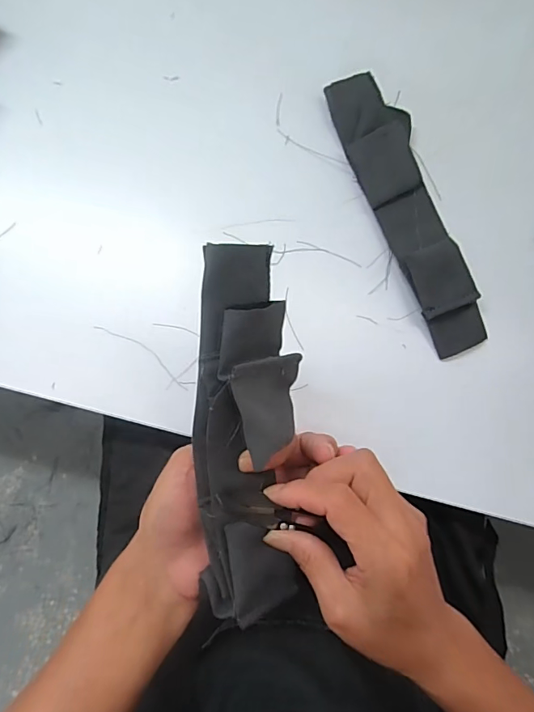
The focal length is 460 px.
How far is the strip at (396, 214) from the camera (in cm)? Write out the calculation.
Edge pixels: (352, 75), (464, 351)
Real size ~ 23.5 cm
Size in pixels = sqrt((464 - 352)**2 + (351 - 75)**2) = 298 px
Depth = focal length * real size / size in pixels = 460 * 23.5 / 298 = 36.3 cm
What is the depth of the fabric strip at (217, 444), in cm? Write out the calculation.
Edge pixels: (243, 243), (243, 627)
Real size ~ 19.6 cm
Size in pixels = 627 - 243 = 384 px
Depth = focal length * real size / size in pixels = 460 * 19.6 / 384 = 23.5 cm
